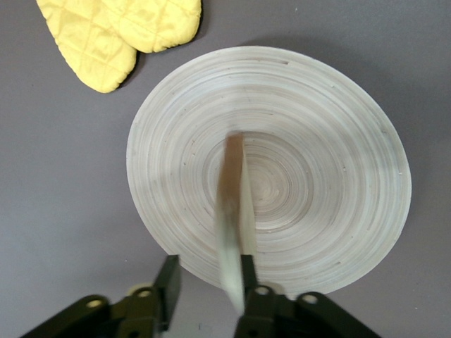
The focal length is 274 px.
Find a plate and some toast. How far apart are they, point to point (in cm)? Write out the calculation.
Plate: at (318, 175), depth: about 29.0 cm
Toast: at (232, 211), depth: about 18.4 cm
Gap across the image: about 9.6 cm
Depth gap = 29.0 - 18.4 = 10.6 cm
Distance = sqrt(gap across the image^2 + depth gap^2) = sqrt(9.6^2 + 10.6^2) = 14.3 cm
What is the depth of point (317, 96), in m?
0.25
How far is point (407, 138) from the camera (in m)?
0.27
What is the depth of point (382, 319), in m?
0.37
